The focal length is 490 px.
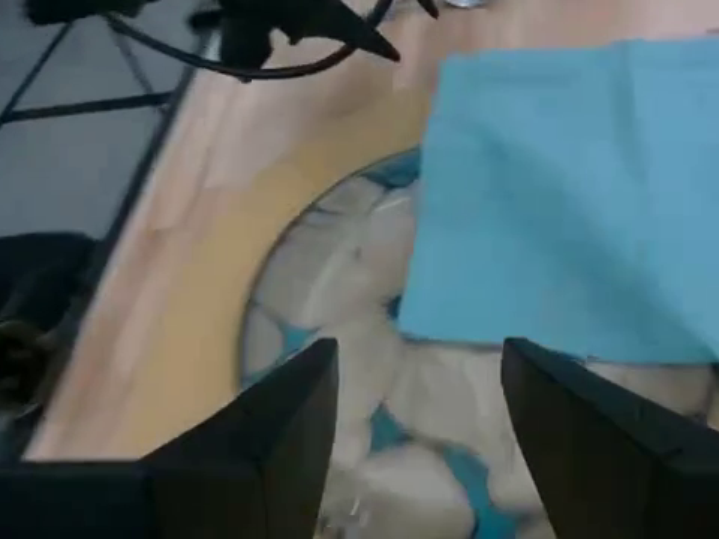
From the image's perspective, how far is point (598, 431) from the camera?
69mm

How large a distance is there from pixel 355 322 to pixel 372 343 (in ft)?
0.049

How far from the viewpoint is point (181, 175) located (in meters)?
0.369

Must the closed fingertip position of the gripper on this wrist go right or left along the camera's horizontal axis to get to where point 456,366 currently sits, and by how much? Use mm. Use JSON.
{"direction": "right", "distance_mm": 31}

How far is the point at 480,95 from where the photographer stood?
0.319 meters

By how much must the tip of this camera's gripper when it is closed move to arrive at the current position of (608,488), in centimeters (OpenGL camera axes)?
(2.1, -1.1, 4.3)

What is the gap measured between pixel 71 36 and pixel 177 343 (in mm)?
2583

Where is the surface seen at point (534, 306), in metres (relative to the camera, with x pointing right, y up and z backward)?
(0.081, -0.017, -0.222)

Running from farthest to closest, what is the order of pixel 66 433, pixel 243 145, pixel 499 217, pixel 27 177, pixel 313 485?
1. pixel 27 177
2. pixel 243 145
3. pixel 66 433
4. pixel 499 217
5. pixel 313 485

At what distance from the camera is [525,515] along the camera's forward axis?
0.183 meters

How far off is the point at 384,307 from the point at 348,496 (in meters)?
0.091

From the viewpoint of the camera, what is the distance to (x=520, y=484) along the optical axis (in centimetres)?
19.2

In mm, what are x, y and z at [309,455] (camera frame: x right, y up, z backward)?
(-8, -30, -78)

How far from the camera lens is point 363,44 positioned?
0.322 meters

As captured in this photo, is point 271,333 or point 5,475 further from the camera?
point 271,333

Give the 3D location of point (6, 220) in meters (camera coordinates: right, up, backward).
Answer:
(-1.184, 0.163, -1.658)

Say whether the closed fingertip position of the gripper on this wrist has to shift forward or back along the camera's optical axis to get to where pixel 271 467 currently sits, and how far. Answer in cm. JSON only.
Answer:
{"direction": "back", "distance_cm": 5.0}

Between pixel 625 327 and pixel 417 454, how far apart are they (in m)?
0.104

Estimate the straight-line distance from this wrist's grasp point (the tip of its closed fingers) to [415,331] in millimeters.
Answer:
128

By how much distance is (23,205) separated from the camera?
5.506 feet

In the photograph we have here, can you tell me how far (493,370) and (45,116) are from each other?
7.461ft

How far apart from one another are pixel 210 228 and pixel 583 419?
0.970 feet

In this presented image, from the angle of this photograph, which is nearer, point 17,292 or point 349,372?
point 349,372

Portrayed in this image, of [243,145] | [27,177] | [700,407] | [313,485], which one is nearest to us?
[313,485]

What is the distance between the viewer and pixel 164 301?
0.309m

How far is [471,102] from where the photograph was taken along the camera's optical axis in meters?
0.315

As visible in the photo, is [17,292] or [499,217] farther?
[17,292]
